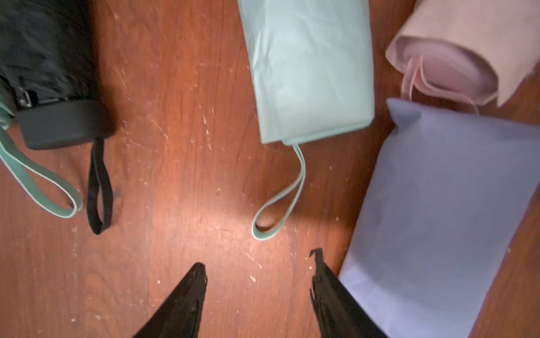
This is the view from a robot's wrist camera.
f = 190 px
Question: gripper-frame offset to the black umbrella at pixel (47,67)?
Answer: 13.5 cm to the left / 8.7 cm up / 6.7 cm forward

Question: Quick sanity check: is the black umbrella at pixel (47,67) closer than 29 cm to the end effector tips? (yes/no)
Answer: yes

